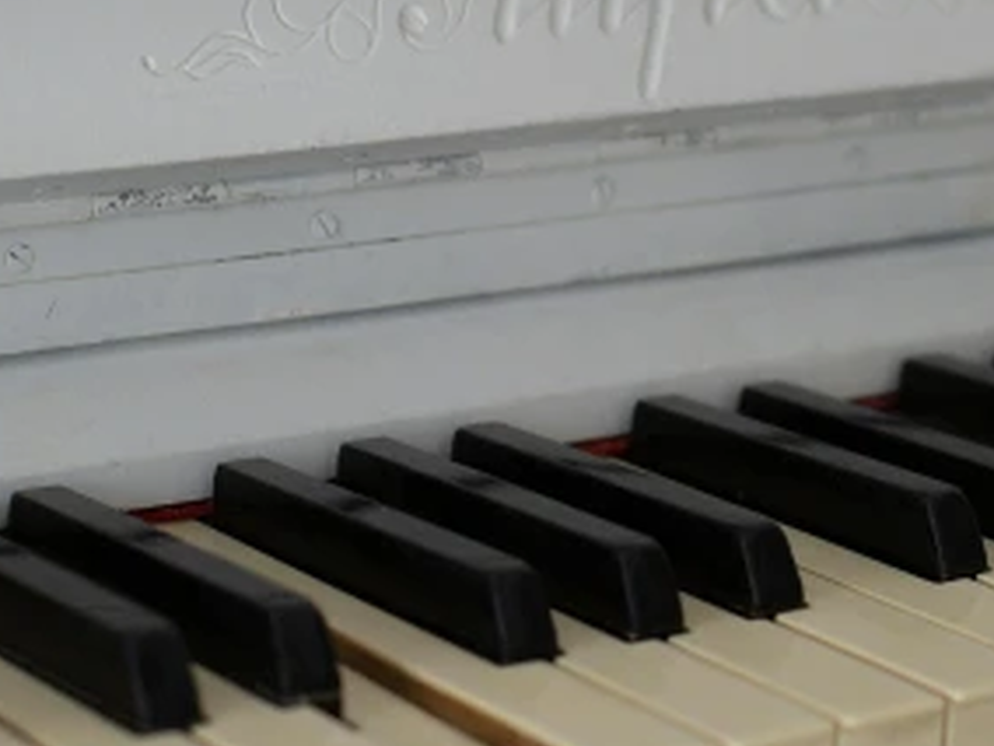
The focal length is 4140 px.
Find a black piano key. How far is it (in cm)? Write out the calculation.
Location: (813, 488)
Edge pixels: (635, 418), (985, 551)
Span in the image = √((985 − 635)² + (551 − 418)²) = 374 px
Physical span ≈ 7.2 cm
Depth = focal length × physical span / span in the image = 4140 × 7.2 / 374 = 79.7 cm
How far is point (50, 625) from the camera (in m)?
0.712
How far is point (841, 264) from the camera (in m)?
0.879
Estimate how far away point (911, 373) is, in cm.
86.9
